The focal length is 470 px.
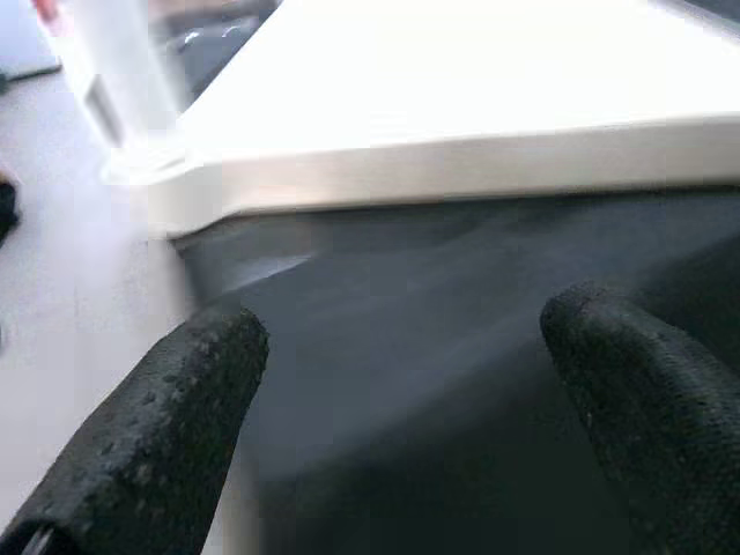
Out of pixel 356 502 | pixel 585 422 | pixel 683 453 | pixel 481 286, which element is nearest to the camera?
pixel 683 453

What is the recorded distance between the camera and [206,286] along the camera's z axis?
0.253 m

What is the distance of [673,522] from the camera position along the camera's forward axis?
0.065 metres

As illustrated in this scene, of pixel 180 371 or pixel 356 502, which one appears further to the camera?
pixel 356 502

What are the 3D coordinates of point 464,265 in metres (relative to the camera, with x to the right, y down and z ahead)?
(0.046, -0.006, 0.241)

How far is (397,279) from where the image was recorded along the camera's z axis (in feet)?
0.790

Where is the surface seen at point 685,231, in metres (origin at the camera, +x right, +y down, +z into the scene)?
(0.158, -0.023, 0.238)

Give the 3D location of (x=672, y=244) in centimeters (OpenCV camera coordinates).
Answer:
(14.8, -1.6, 23.2)

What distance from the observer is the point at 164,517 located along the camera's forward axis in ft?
0.198

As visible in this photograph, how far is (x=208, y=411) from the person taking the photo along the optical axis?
72mm

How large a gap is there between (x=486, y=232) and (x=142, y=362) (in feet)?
0.684

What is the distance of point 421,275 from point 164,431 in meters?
0.188

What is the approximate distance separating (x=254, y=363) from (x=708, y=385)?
3.00 inches

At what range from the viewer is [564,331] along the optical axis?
92 mm

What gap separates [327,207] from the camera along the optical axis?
0.920ft

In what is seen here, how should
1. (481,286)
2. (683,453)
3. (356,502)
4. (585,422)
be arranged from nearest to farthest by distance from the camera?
(683,453)
(585,422)
(356,502)
(481,286)

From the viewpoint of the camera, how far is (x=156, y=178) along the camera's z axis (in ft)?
0.836

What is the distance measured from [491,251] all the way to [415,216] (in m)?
0.050

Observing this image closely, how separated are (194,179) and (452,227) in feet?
0.481

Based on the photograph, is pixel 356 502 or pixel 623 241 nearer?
pixel 356 502

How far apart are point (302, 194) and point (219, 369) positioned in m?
0.206

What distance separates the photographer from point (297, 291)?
243 mm
